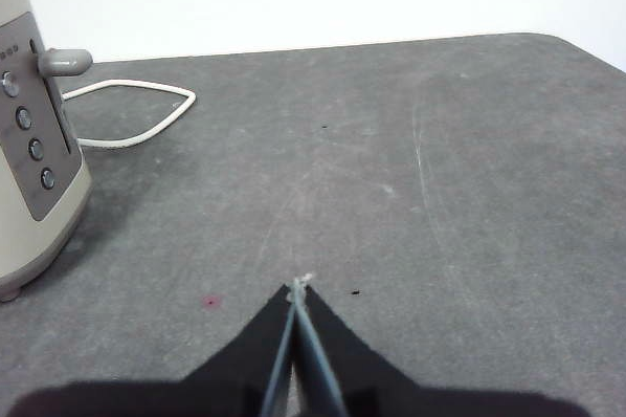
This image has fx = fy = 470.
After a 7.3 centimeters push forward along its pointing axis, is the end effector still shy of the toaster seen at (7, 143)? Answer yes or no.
Yes.
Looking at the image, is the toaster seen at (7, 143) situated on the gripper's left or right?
Left.
